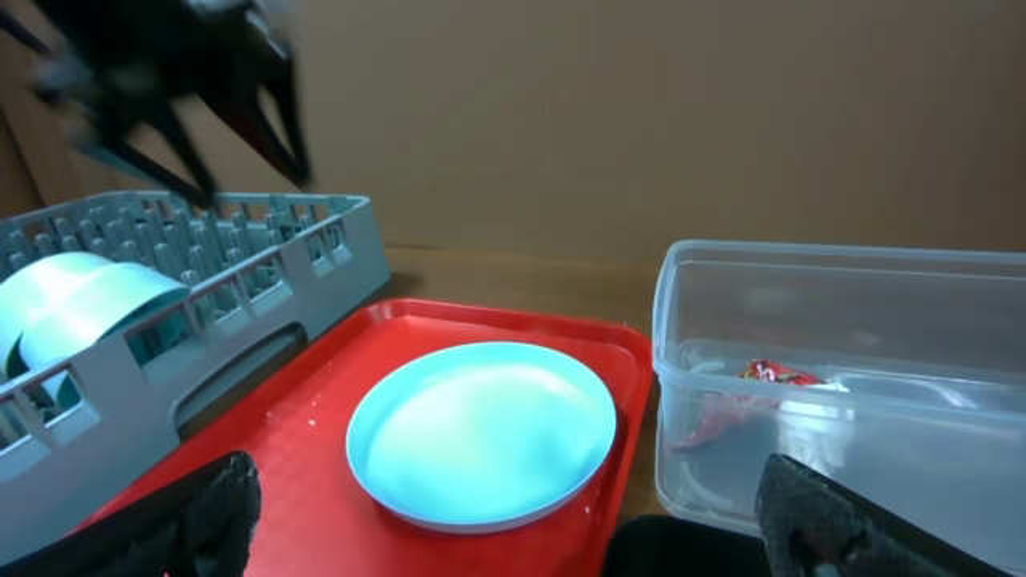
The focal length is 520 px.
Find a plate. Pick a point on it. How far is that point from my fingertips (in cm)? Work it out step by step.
Where the fingertips would meet: at (507, 477), depth ≈ 9.5 cm
Plate: at (483, 431), depth ≈ 37.1 cm
Forward = object depth - fingertip depth = 37.1 - 9.5 = 27.6 cm
Right of the fingertips ≈ -1.8 cm
Down from the fingertips ≈ 6.9 cm
Straight-line distance = sqrt(forward^2 + right^2 + down^2) = sqrt(27.6^2 + (-1.8)^2 + 6.9^2) = 28.5 cm
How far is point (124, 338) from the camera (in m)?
0.356
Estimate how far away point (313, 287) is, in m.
0.525
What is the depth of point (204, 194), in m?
0.325
